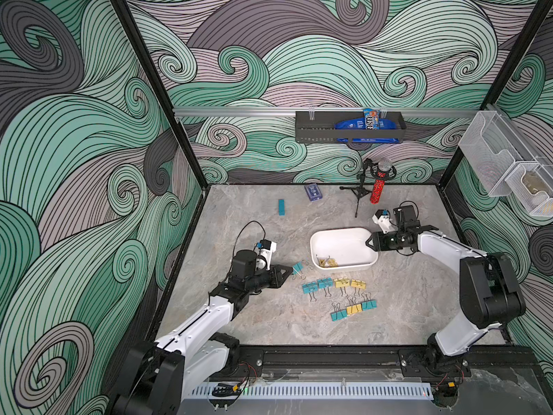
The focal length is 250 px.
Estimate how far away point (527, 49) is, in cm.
79.0
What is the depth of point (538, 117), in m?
0.749
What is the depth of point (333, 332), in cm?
80.8
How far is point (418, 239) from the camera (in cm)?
67.3
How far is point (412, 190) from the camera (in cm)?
121.8
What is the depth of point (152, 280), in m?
0.884
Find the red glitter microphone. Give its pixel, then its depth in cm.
(385, 164), 92.0 cm
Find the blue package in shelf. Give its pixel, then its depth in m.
(359, 123), 0.938 m
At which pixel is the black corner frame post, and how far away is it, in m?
(542, 8), 0.716 m
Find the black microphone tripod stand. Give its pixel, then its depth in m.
(365, 173), 1.047 m
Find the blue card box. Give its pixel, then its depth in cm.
(314, 193), 118.0 cm
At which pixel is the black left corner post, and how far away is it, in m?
(120, 6), 0.713 m
